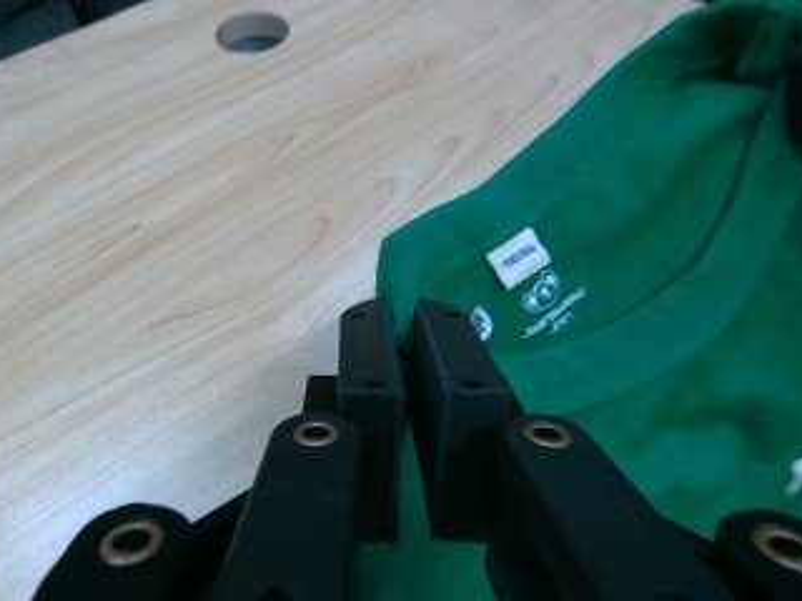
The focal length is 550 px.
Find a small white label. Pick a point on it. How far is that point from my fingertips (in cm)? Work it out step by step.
Where the fingertips would meet: at (389, 337), depth ≈ 11.4 cm
Small white label: at (520, 256), depth ≈ 14.7 cm
Forward = object depth - fingertip depth = 14.7 - 11.4 = 3.3 cm
Right of the fingertips ≈ 3.8 cm
Down from the fingertips ≈ -2.0 cm
Distance = √(forward² + right² + down²) = √(3.3² + 3.8² + (-2.0)²) = 5.4 cm
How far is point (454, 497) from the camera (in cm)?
7.8
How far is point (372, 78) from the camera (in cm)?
33.3
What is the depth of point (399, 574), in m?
0.130
